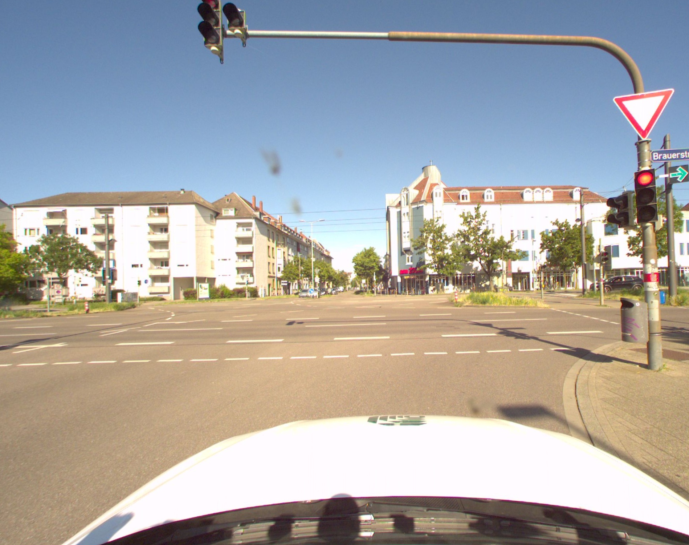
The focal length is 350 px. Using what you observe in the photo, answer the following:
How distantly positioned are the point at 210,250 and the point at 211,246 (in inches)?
25.9

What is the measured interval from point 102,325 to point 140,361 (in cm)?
1133

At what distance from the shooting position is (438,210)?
173 feet

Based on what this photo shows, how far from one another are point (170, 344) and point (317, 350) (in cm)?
448

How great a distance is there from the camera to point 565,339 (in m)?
7.92

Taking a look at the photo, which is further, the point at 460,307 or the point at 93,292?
the point at 93,292

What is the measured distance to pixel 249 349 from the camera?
8799mm

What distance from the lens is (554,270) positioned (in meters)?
51.6

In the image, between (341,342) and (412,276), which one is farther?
(412,276)

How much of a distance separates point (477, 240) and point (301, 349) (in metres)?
44.1

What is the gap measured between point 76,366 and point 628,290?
97.9ft

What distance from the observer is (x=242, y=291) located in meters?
59.8

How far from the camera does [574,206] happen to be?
51.6 m

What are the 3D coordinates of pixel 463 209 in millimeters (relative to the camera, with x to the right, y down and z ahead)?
(18875, -9745, 53593)

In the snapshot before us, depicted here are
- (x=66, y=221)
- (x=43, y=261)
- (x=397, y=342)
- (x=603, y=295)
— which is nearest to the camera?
(x=397, y=342)

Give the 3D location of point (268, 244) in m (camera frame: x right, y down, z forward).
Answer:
(-14.33, -5.39, 72.28)

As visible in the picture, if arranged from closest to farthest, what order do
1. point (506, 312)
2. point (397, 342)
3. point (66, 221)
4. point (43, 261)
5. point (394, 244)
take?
1. point (397, 342)
2. point (506, 312)
3. point (43, 261)
4. point (394, 244)
5. point (66, 221)

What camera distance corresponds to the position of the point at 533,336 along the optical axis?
8.73m

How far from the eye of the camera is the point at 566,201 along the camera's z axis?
169 feet

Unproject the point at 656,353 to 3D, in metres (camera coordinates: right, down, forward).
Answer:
(5.94, 1.52, 5.92)

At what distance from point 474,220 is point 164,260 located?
4818cm

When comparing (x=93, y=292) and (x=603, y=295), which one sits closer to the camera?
(x=603, y=295)

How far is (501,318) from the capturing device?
12869 mm
